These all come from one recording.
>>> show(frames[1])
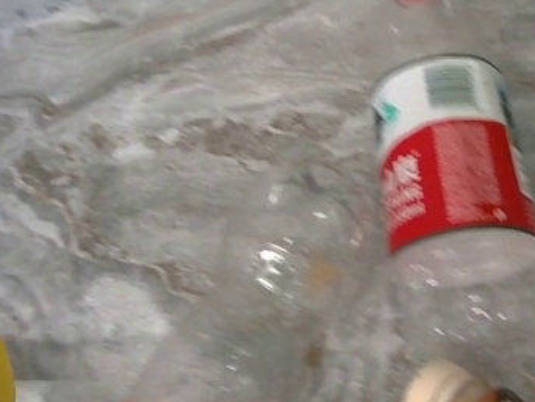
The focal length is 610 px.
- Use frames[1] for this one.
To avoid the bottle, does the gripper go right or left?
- Left
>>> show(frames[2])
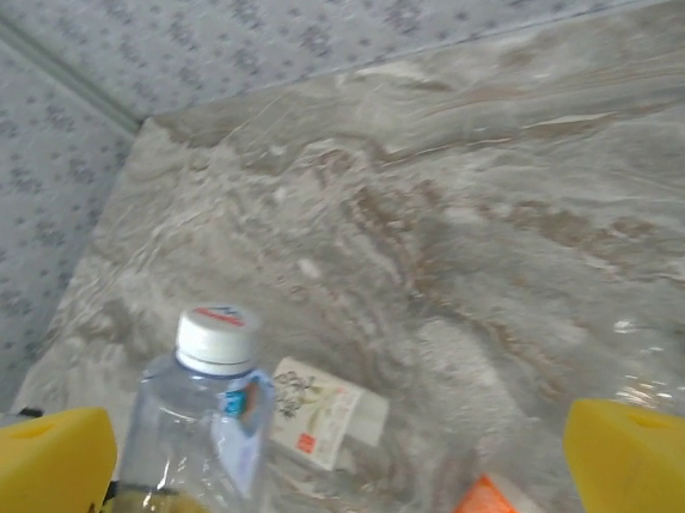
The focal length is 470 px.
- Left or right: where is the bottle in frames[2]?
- Left
